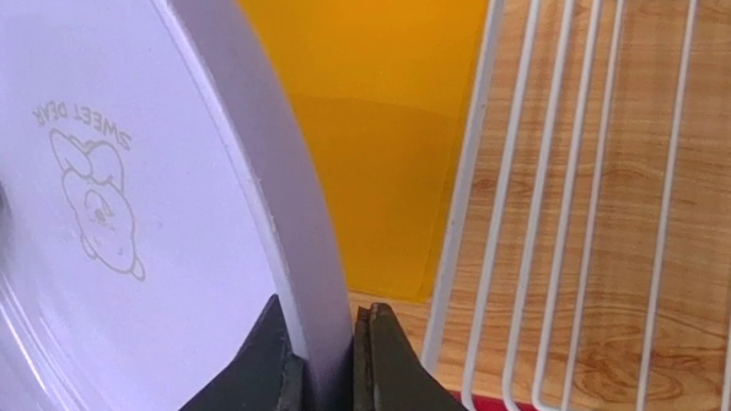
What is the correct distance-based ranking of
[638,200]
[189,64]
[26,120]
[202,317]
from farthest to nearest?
[638,200] → [26,120] → [202,317] → [189,64]

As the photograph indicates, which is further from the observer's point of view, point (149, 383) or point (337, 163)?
point (337, 163)

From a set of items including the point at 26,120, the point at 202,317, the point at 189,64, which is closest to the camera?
the point at 189,64

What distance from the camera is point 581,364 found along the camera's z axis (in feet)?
1.15

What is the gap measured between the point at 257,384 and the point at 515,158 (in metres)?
0.30

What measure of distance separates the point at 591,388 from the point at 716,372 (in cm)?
5.1

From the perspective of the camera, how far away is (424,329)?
1.268 ft

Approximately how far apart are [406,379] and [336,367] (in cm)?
1.8

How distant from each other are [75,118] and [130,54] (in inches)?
1.47

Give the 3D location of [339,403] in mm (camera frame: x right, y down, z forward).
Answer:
(-4, 29, 116)

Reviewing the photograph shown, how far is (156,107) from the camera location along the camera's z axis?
15.2 centimetres

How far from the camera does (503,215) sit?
38.2 centimetres

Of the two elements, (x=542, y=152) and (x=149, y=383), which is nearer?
(x=149, y=383)

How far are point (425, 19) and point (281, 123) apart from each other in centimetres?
32.8

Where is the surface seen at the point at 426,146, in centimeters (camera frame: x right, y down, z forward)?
(3.1, -3.0, 40.6)

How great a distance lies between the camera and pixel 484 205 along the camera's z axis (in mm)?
388

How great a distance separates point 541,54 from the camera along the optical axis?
39.2 centimetres

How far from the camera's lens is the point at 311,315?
110 millimetres

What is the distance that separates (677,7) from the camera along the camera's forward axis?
1.206 ft

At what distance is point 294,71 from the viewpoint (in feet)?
1.48

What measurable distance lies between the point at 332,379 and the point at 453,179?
288 mm

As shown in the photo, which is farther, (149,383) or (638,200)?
(638,200)

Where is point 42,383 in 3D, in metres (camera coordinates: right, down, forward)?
(-0.100, 0.055, 0.240)
